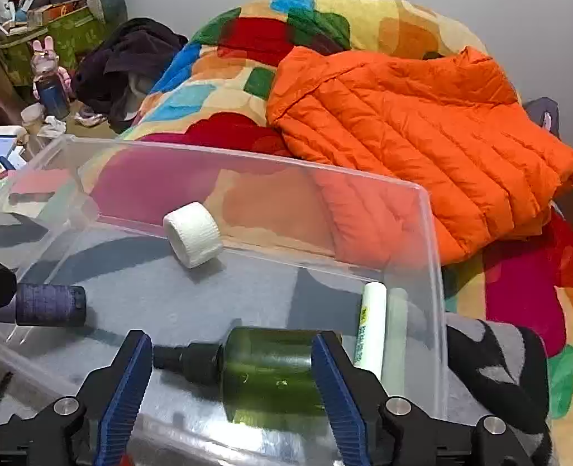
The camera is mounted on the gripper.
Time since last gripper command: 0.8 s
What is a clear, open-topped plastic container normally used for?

It is normally used for storing and organising items.

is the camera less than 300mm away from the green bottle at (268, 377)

Yes

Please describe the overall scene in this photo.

A clear plastic container holds a few objects, including a dark green bottle-shaped item, a white cylindrical piece and a slim pale item. Dark gripper parts appear along the lower edge of the view. Behind the container are a bright orange quilted item and a colourful patterned fabric.

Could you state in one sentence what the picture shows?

The picture shows a gripper's dark parts in front of a transparent container with several objects inside, with colourful fabrics in the background.

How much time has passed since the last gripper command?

The time since the last gripper command is 0.8 s.

